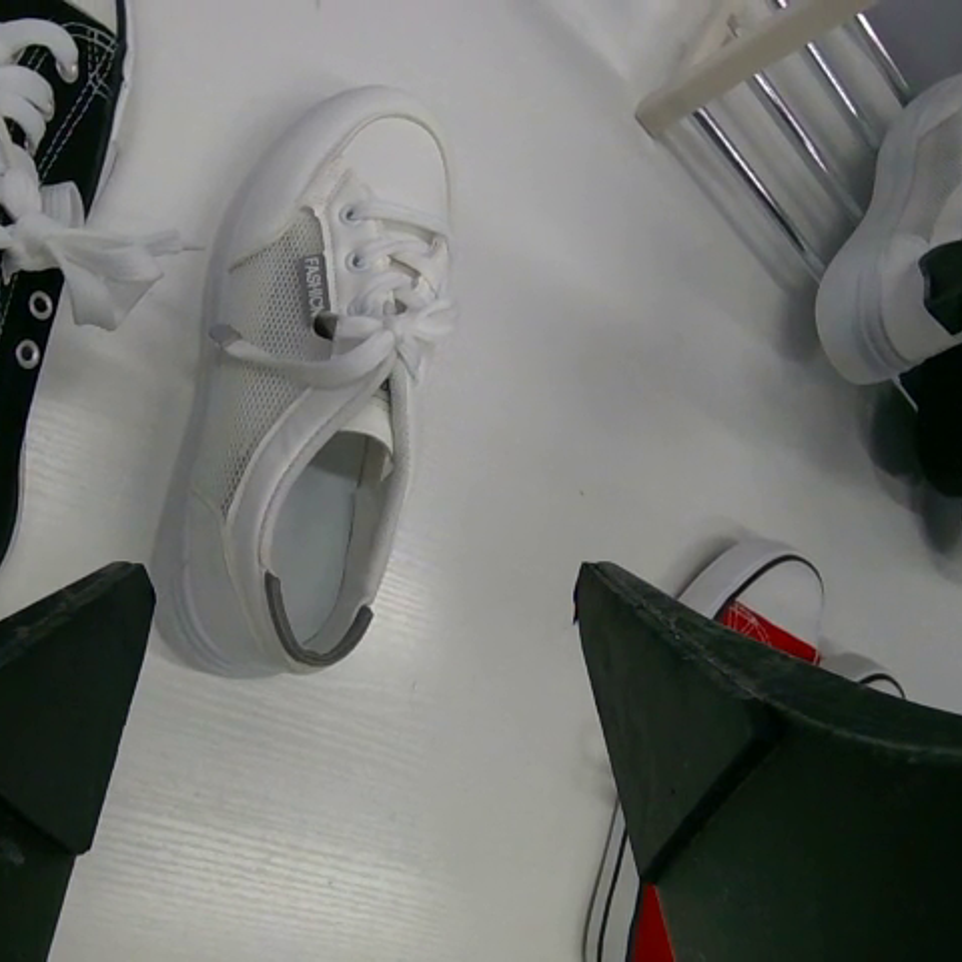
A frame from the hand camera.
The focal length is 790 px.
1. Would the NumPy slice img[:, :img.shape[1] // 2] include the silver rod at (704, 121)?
No
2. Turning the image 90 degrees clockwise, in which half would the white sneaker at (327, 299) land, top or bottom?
Top
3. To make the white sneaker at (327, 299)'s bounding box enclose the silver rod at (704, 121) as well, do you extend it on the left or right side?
Right
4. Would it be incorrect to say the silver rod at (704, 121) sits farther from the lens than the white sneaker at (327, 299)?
No
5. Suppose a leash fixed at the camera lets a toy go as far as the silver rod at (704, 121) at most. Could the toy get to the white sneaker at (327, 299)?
Yes
